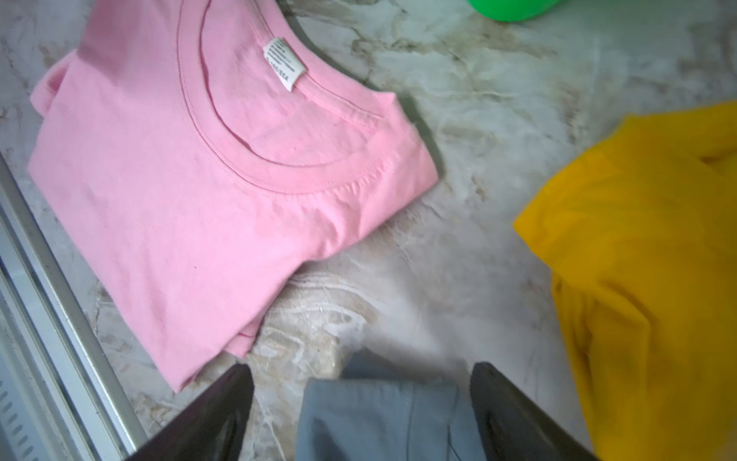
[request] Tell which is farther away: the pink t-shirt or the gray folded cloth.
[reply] the pink t-shirt
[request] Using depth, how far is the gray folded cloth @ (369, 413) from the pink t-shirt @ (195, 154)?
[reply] 8 in
